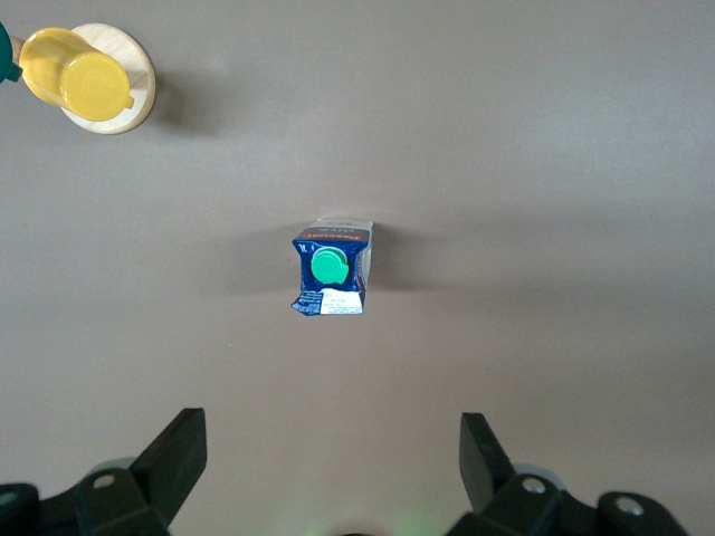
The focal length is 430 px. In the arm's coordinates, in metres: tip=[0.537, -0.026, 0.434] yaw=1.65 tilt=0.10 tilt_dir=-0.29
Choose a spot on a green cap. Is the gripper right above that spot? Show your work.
Green cap: at (329, 265)
Spot straight below the gripper: (358, 294)
Error right in the picture ≈ -0.027 m
Error up in the picture ≈ 0.028 m
Picture right, in the arm's axes = (cos(yaw), sin(yaw)) = (cos(1.65), sin(1.65)) = (-0.079, 0.997)
Picture up, in the arm's axes = (-sin(yaw), cos(yaw)) = (-0.997, -0.079)
Move = error right × picture right + error up × picture up = -0.027 × (-0.079, 0.997) + 0.028 × (-0.997, -0.079) = (-0.026, -0.029) m
Target = tip + move = (0.537, -0.026) + (-0.026, -0.029) = (0.511, -0.055) m
Distance to move = √((-0.026)² + (-0.029)²) = 0.039 m
Lined up (within 0.02 m)? 0.039 ≥ 0.02, so no
